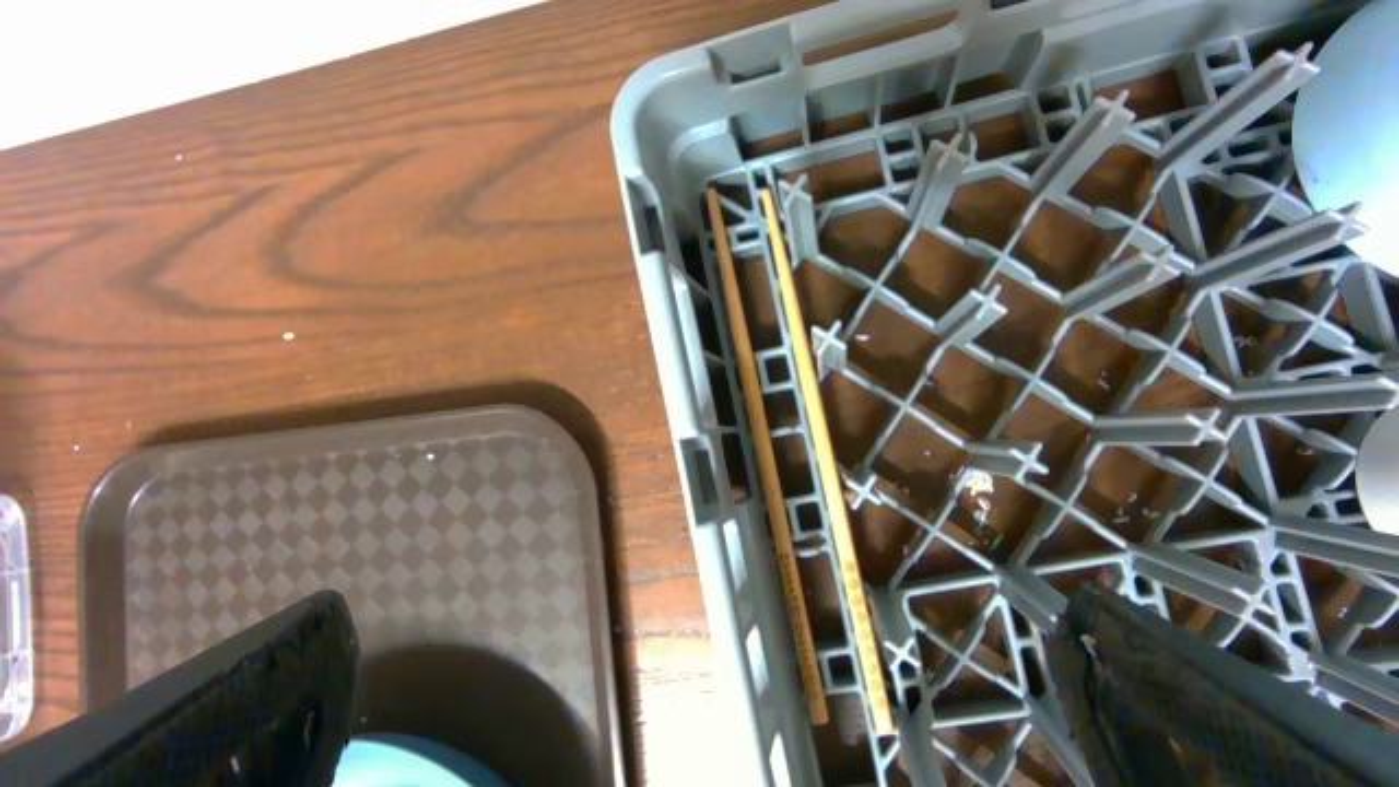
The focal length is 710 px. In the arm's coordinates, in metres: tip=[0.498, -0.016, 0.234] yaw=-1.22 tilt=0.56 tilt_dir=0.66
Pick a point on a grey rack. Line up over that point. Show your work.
Grey rack: at (722, 88)
Spot straight below the gripper: (791, 524)
Offset right in the image ≈ -0.021 m
Offset up in the image ≈ 0.165 m
Image right, in the arm's axes = (cos(yaw), sin(yaw)) = (cos(-1.22), sin(-1.22)) = (0.344, -0.939)
Image up, in the arm's axes = (-sin(yaw), cos(yaw)) = (0.939, 0.344)
Move = offset right × image right + offset up × image up = -0.021 × (0.344, -0.939) + 0.165 × (0.939, 0.344) = (0.148, 0.076) m
Target = tip + move = (0.498, -0.016) + (0.148, 0.076) = (0.646, 0.060) m
Distance to move = √(0.148² + 0.076²) = 0.166 m
Lined up before moving (within 0.02 m)? 0.166 ≥ 0.02, so no
